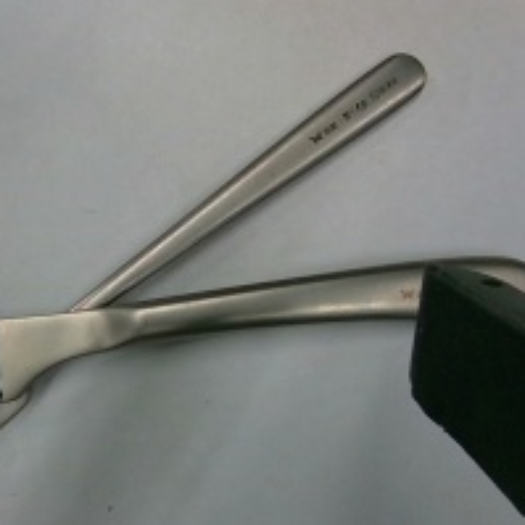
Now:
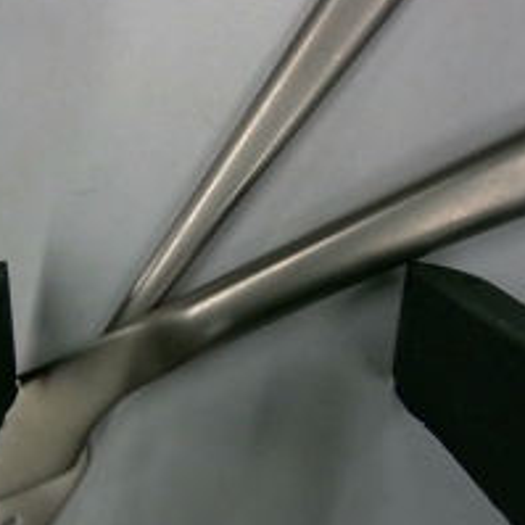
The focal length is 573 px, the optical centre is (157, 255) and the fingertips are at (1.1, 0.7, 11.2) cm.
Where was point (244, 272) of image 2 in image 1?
[181, 297]
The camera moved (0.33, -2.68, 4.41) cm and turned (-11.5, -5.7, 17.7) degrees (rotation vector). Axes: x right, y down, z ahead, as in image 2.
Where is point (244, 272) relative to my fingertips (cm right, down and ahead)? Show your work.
In image 1: (181, 297)
Lens distortion: small
Without the rotation = (181, 297) rotated by (11.5, 5.7, -17.7) degrees = (232, 165)
Disparity in y = 165 - 272 = -107 px
Pixels from centre = 165 - 255 = -90 px
Depth = (focal length * move down - pixels from centre * move ahead) / disparity = (573 * (-2.68) - (-90) * 4.41) / (-107) = (-1535.64 - (-396.9)) / (-107) = -1138.74 / (-107) = 10.6 cm
Right of the camera = (x - centre x) * depth / focal length = (244 - 157) * 10.6 / 573 = 1.6 cm
Down from the camera = (y - centre y) * depth / focal length = (272 - 255) * 10.6 / 573 = 0.3 cm
From the fingertips = (right, down, depth) - fingertips = (1.6, 0.3, 10.6) - (1.1, 0.7, 11.2) = (0.5, -0.4, -0.6) cm
Would closing now pinch that exact spot? yes
